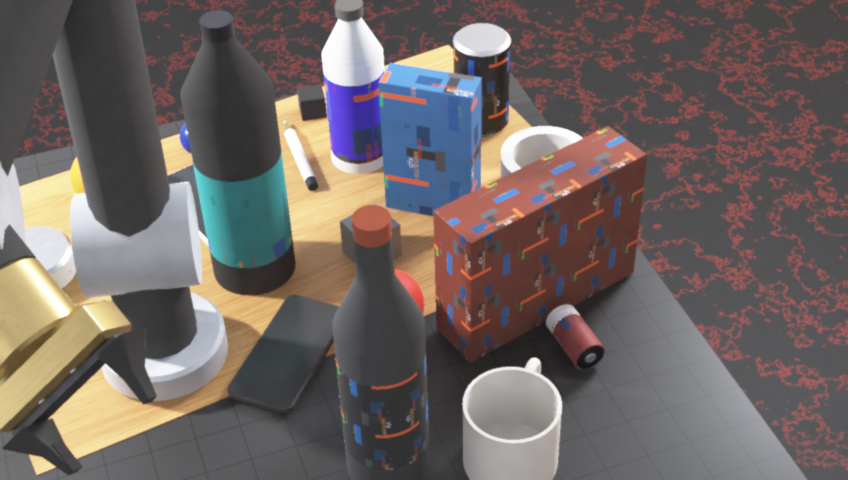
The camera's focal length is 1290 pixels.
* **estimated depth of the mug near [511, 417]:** 1.2 m.
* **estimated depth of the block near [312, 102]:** 1.6 m.
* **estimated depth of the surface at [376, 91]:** 1.4 m.
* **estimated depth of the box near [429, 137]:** 1.4 m.
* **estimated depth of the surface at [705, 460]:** 1.2 m.
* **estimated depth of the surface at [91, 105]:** 1.1 m.
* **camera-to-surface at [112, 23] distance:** 1.0 m.
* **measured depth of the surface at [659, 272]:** 2.5 m.
